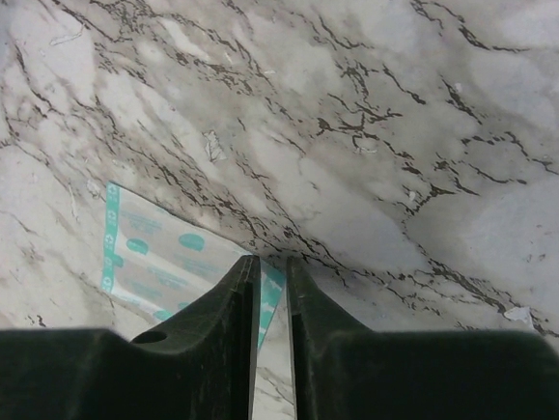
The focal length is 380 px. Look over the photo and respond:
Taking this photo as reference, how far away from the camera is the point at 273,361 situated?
0.179 meters

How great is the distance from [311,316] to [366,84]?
2.80 inches

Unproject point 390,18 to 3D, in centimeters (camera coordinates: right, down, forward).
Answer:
(3.1, -5.3, 10.5)

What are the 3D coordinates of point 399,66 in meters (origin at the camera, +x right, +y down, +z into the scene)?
(0.035, -0.042, 0.109)

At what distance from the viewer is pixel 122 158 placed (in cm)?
15.9

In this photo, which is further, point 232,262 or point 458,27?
point 232,262

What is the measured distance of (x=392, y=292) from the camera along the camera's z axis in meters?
0.141

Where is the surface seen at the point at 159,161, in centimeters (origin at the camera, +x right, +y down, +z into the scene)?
(-4.8, -1.9, 15.3)

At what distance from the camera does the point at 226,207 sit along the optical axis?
0.151m

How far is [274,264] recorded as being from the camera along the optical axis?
0.155 metres

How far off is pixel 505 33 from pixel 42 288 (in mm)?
251

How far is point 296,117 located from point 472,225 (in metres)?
0.067

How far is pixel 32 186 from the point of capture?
0.187 metres

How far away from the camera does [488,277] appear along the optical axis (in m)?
0.126

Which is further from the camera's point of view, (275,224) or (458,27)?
(275,224)

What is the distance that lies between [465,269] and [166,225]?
0.395 ft

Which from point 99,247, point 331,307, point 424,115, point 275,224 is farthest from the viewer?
point 99,247

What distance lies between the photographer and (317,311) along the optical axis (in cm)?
8.7

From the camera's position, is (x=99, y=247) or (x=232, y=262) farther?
(x=99, y=247)

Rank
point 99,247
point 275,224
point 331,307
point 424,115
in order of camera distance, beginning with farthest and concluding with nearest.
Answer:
1. point 99,247
2. point 275,224
3. point 424,115
4. point 331,307

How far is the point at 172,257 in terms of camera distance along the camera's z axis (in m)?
0.173

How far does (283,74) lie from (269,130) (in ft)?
0.063

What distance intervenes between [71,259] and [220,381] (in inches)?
6.41
